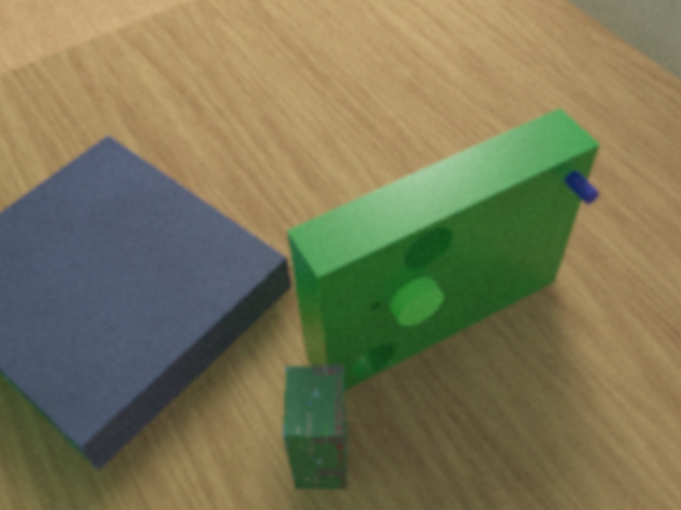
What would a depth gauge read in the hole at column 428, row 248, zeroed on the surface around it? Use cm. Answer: 1.2
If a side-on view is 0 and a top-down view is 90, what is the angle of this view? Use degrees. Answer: 53
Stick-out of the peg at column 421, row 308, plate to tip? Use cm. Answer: 1.1
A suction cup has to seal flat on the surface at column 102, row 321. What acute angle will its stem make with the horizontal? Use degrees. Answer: 90
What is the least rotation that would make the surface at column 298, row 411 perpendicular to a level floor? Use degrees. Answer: 90
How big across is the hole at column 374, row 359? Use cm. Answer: 3.4
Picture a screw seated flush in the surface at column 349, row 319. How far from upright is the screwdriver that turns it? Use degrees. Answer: 90
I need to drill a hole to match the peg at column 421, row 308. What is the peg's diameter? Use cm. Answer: 3.3
